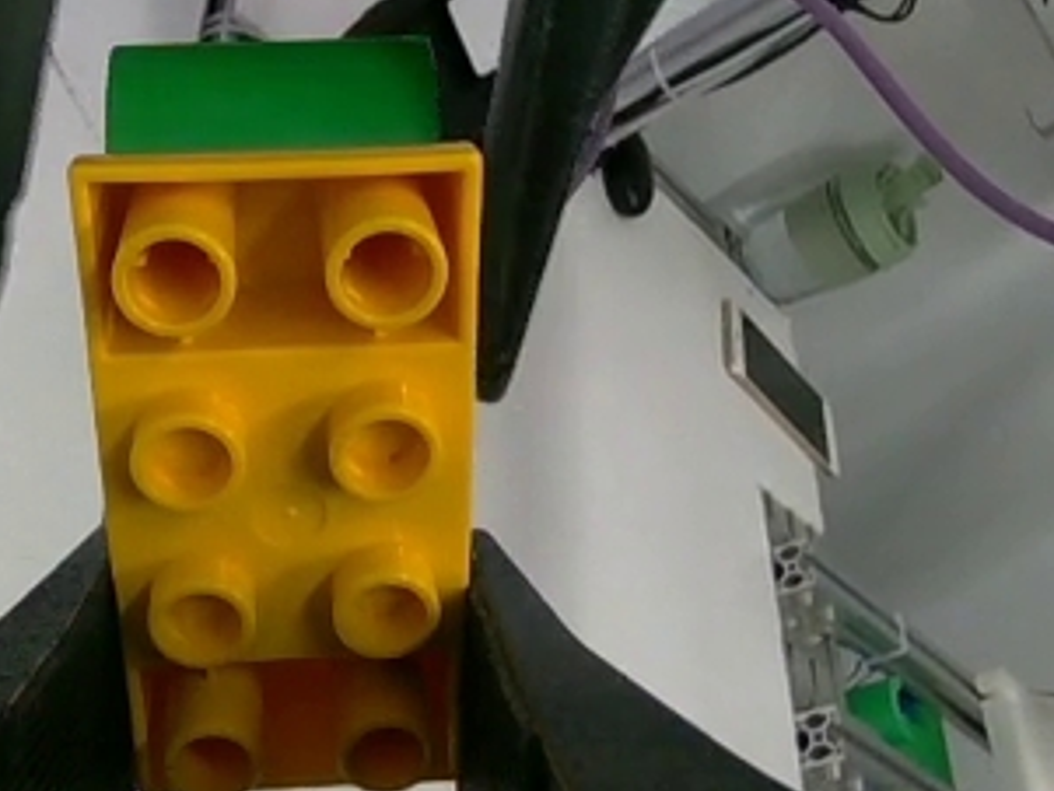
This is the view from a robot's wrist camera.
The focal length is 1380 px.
* **true width of the orange-yellow lego brick at <278, 299>:** 31 mm
* **the green brick at <285, 96> camera depth:** 126 mm
* **estimated depth of the orange-yellow lego brick at <278, 299>:** 111 mm
